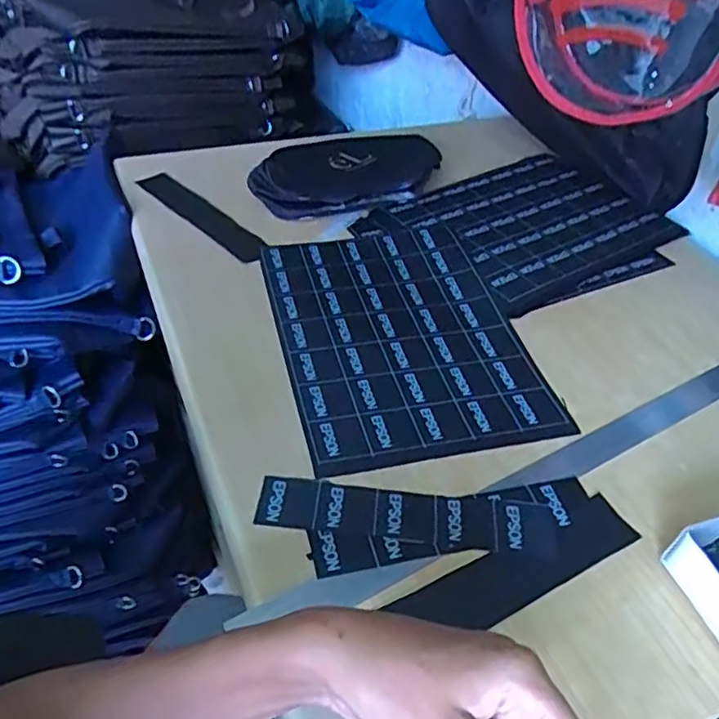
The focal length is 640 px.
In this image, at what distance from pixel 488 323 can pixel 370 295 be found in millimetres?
113

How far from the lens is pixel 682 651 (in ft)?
1.23

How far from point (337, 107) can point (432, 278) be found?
929 millimetres

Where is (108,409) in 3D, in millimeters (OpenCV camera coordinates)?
(-304, 61, 776)

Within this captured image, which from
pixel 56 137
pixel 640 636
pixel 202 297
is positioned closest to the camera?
pixel 640 636

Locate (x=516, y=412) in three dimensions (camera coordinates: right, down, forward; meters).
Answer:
(0.125, 0.042, 0.511)

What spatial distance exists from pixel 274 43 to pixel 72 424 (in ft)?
2.15

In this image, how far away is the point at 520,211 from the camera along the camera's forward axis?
2.414ft

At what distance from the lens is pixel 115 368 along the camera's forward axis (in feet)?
2.59

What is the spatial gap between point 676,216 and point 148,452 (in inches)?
28.45

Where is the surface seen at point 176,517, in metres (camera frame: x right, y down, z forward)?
(-0.260, 0.225, 0.912)

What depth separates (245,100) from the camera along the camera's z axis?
1.03 metres

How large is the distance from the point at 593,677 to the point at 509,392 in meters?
0.23

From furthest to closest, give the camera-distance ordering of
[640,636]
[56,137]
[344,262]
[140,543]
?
[56,137], [140,543], [344,262], [640,636]

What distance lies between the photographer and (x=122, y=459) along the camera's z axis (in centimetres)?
82.2

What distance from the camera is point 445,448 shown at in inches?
18.84

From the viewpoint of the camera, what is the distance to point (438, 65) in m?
1.15

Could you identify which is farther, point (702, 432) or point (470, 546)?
point (702, 432)

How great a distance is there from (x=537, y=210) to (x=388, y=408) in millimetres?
365

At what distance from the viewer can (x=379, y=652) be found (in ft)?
0.87

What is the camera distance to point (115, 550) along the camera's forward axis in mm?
861

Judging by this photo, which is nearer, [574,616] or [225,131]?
[574,616]

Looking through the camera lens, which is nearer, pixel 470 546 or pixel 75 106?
pixel 470 546
